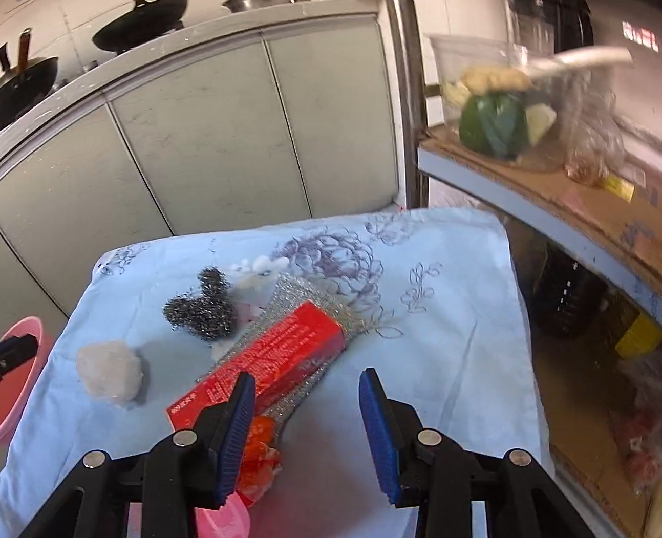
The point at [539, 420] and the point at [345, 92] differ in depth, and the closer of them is the point at [539, 420].
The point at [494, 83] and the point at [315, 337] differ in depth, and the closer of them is the point at [315, 337].
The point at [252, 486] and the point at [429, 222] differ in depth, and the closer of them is the point at [252, 486].
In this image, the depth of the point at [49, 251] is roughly 54.3cm.
